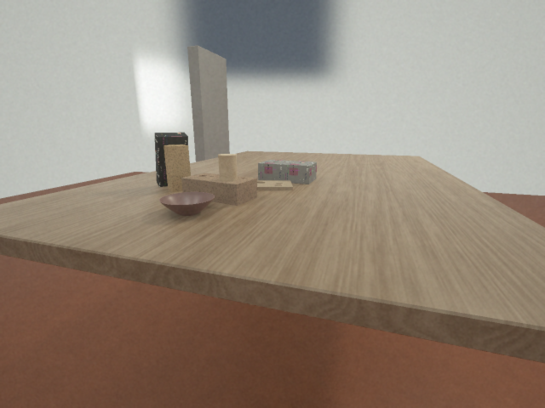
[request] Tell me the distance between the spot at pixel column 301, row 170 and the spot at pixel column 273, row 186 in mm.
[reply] 100
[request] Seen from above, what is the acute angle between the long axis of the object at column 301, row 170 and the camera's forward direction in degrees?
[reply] 69
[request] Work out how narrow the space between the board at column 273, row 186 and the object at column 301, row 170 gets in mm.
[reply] 12
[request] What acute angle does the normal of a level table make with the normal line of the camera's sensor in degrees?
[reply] 74
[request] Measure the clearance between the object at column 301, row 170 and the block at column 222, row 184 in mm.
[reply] 153
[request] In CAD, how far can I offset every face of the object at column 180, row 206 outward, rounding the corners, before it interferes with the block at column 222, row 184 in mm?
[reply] 30
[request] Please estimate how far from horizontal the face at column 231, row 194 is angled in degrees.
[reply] 90
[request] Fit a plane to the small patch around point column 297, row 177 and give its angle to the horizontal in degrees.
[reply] 90
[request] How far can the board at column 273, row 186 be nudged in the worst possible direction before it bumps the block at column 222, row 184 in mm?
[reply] 45
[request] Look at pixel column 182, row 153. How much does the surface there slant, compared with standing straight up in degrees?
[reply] 0
